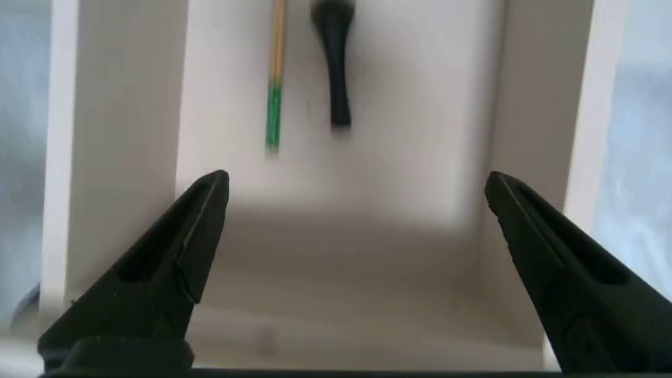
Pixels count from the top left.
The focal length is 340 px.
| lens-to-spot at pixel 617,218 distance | 14 inches |
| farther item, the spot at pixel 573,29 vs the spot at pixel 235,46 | the spot at pixel 235,46 |
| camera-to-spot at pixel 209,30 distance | 14 inches |
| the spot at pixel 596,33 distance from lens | 8 inches |
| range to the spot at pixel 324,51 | 14 inches |
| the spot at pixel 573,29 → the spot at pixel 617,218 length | 9 inches |
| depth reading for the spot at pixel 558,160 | 9 inches |
